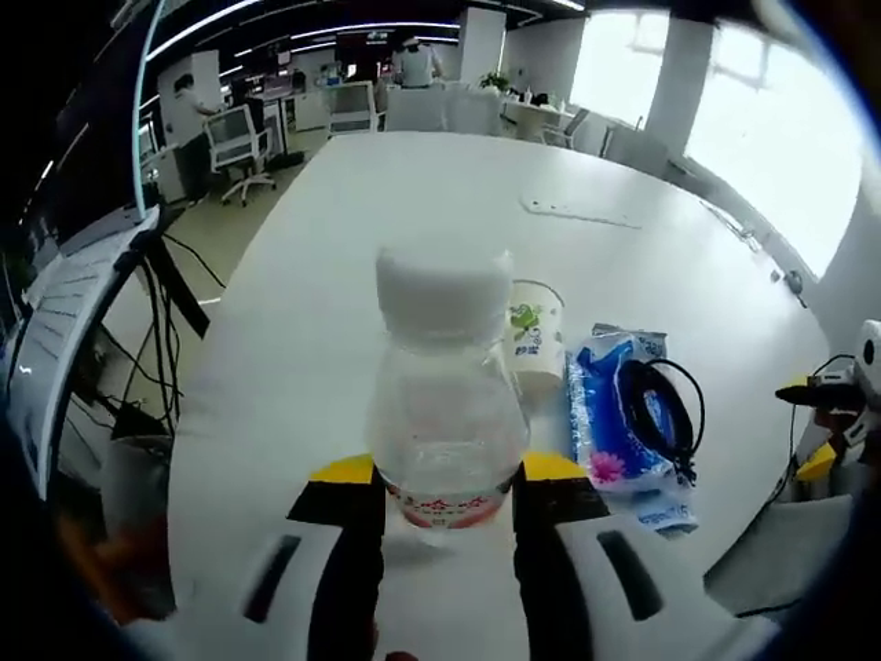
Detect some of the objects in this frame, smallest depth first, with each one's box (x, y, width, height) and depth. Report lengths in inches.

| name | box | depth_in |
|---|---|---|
| blue plastic packet | [567, 325, 130, 205] | 5.9 |
| white paper cup | [505, 280, 59, 122] | 7.9 |
| black cable coil | [619, 358, 86, 127] | 8.3 |
| white office chair | [385, 85, 62, 47] | 32.9 |
| white office chair | [446, 87, 56, 49] | 34.6 |
| white office chair | [326, 81, 53, 55] | 71.0 |
| white office chair | [542, 109, 47, 41] | 88.8 |
| green potted plant | [479, 72, 32, 22] | 94.2 |

